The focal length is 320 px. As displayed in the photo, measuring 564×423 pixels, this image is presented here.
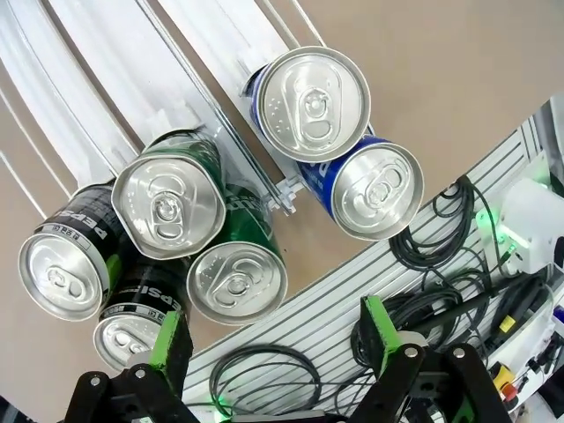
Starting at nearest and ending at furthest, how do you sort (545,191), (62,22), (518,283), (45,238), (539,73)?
(45,238)
(62,22)
(539,73)
(545,191)
(518,283)

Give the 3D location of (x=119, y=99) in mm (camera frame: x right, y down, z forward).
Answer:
(-134, -96, 232)

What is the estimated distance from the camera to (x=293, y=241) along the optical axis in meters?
0.31

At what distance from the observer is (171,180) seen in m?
0.14

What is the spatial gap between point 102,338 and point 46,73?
230 mm

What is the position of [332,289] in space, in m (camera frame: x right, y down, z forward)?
(0.087, 0.124, 0.519)

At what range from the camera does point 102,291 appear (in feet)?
0.47

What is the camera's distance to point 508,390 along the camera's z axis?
1.872 feet

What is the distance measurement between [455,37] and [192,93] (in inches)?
10.53

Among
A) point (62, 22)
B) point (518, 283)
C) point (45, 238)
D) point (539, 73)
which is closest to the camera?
point (45, 238)

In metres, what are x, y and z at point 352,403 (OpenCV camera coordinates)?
(0.167, 0.437, 0.641)

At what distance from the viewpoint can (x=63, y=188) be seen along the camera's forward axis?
9.96 inches

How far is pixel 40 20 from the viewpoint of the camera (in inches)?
7.41

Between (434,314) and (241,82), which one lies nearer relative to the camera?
(241,82)

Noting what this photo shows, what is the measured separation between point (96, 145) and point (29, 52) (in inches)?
4.75

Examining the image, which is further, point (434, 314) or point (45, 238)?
point (434, 314)

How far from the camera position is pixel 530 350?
603mm

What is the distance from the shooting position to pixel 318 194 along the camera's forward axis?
166 mm

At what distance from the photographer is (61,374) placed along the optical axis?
33.6cm

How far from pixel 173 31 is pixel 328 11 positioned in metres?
0.13

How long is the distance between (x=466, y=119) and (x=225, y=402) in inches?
25.46

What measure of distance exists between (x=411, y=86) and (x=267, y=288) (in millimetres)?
239

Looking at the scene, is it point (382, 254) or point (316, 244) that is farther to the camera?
point (382, 254)
